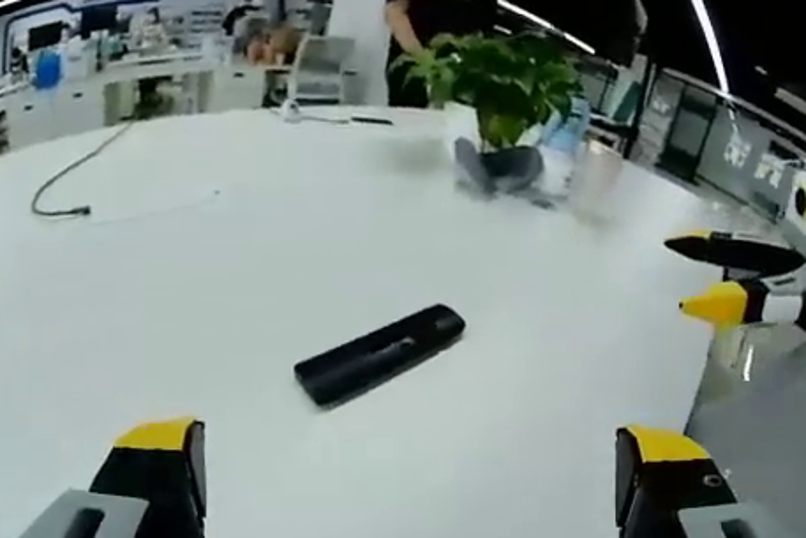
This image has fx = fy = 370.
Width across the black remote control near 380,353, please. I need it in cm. About 4cm.
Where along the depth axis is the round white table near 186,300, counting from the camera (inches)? The camera is 11in from the round white table near 186,300.
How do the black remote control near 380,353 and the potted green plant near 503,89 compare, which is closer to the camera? It looks like the black remote control is nearer.
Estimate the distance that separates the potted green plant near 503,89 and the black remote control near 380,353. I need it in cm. About 55cm, straight-line.
